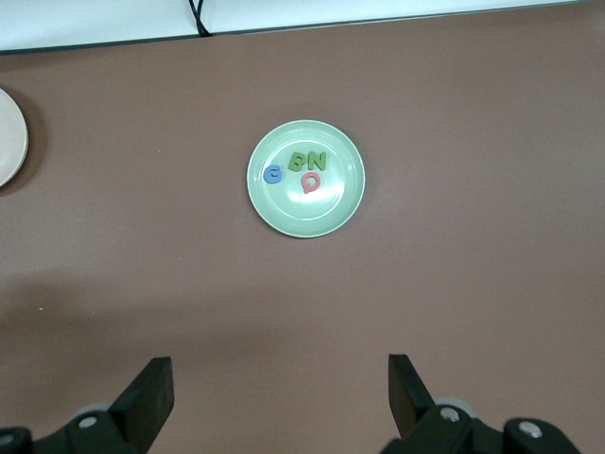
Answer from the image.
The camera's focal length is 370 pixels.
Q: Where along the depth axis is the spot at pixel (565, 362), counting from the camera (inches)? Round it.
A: 25
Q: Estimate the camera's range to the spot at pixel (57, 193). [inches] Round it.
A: 25
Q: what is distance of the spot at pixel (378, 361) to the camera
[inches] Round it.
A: 25
